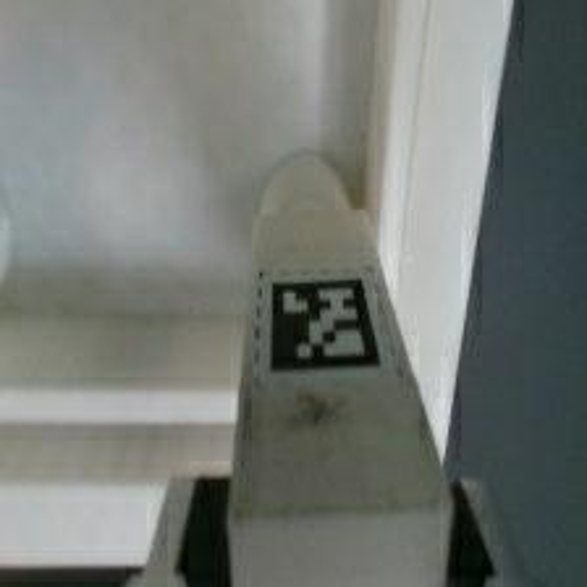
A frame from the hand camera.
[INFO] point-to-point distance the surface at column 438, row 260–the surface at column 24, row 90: 5 inches
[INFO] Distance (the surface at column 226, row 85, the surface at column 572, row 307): 5 inches
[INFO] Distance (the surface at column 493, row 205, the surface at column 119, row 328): 5 inches
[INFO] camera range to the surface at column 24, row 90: 5 inches
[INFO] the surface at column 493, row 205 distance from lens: 6 inches
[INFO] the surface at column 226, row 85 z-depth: 5 inches
